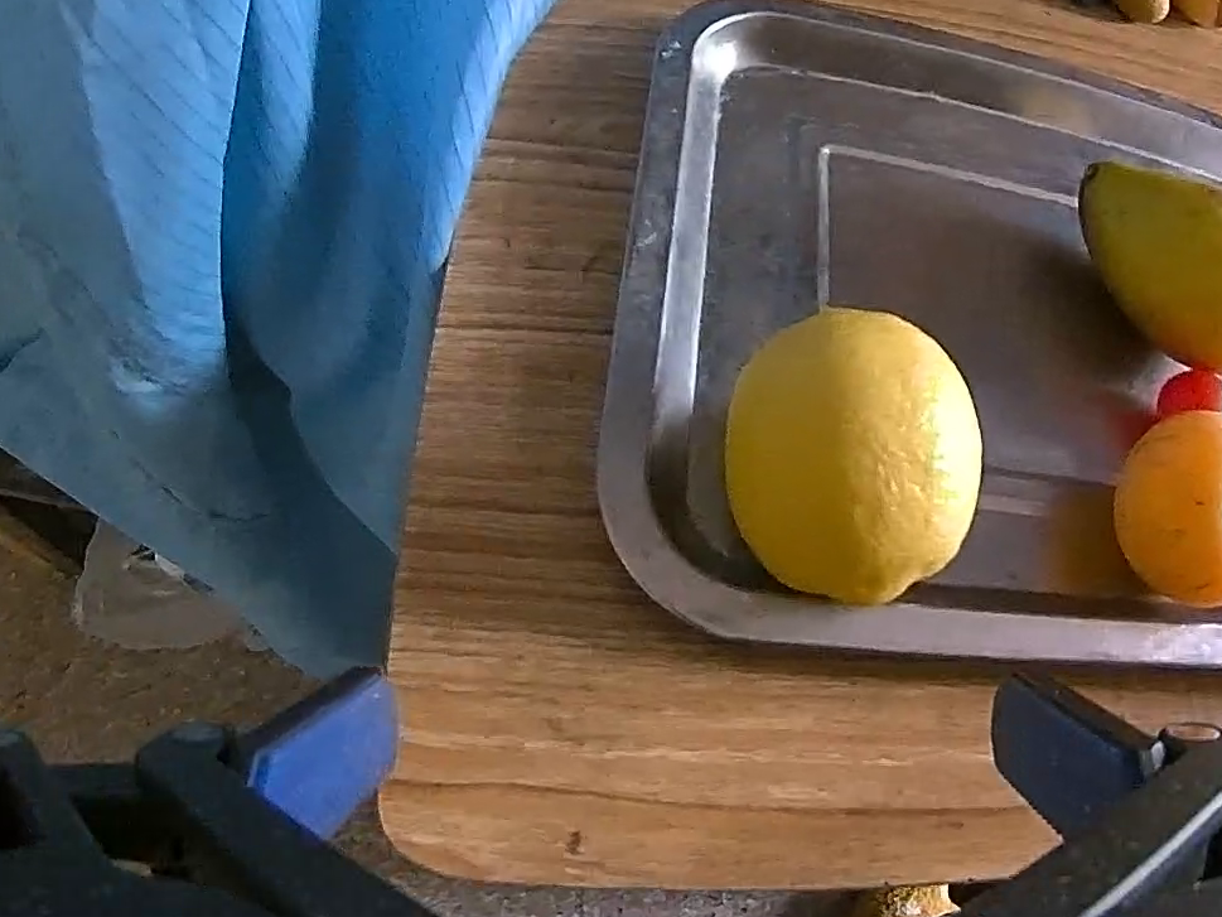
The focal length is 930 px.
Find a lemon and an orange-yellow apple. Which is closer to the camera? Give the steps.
Lemon: pixel (853, 455), depth ≈ 16.7 cm
Orange-yellow apple: pixel (1191, 507), depth ≈ 19.1 cm
Compare the depths: 16.7 < 19.1
Closer: lemon
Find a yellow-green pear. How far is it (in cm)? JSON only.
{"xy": [1187, 264], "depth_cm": 21.8}
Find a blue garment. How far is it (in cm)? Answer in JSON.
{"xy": [119, 18], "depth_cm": 13.8}
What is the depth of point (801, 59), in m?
0.273
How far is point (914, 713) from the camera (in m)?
0.197
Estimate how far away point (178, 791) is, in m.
0.075
